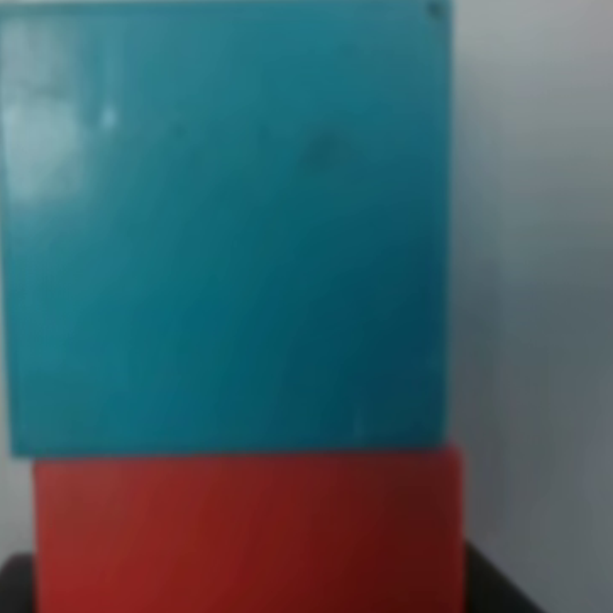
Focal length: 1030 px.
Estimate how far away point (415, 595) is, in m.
0.10
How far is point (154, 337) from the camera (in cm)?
9.7
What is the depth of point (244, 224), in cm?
9.5
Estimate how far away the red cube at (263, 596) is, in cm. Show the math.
Real size ≈ 4.3 cm
Edge pixels: (36, 596), (463, 596)
Size in pixels = 463 - 36 = 427 px
Distance = focal length · real size / size in pixels = 1030 · 4.3 / 427 = 10.4 cm
